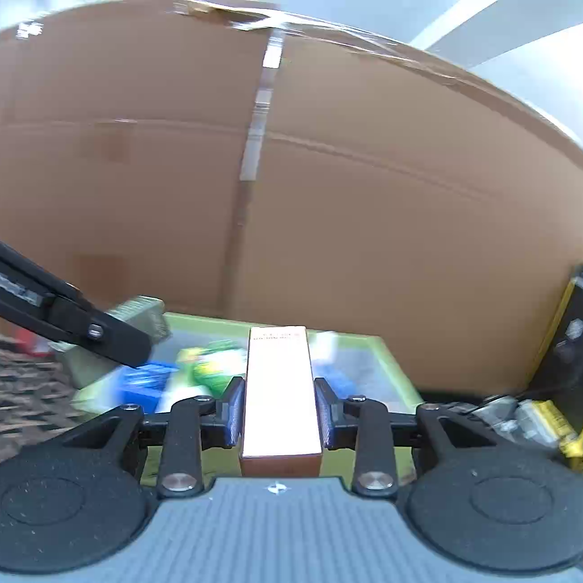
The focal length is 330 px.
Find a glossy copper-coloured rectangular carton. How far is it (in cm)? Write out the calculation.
Position in the image: (281, 395)
Endpoints: (245, 402), (315, 402)
Size in pixels = 315 − 245 = 70 px
True size ≈ 2.3 cm
Depth = focal length × true size / size in pixels = 330 × 2.3 / 70 = 10.8 cm
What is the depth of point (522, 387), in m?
0.442
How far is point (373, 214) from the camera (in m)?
0.353
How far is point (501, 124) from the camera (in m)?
0.314
